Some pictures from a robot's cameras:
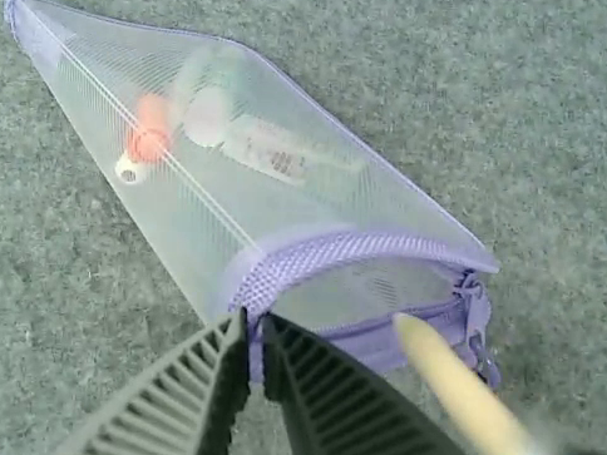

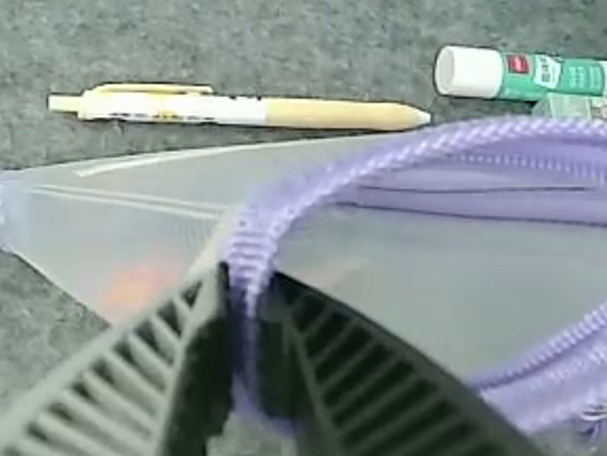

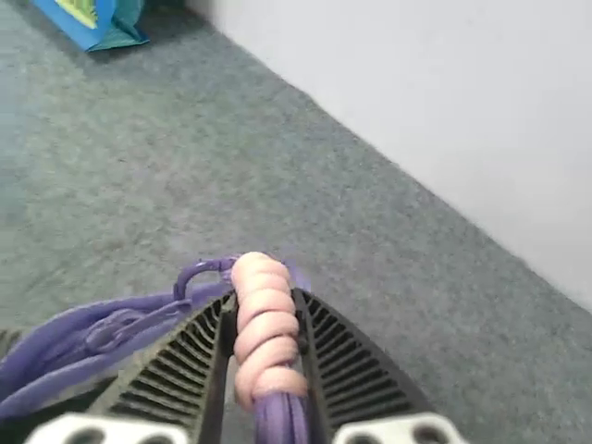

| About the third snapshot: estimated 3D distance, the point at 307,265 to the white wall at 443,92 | 0.214 metres |
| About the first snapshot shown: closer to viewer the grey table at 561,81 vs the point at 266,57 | the point at 266,57 |
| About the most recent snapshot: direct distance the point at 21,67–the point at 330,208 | 0.397 metres |
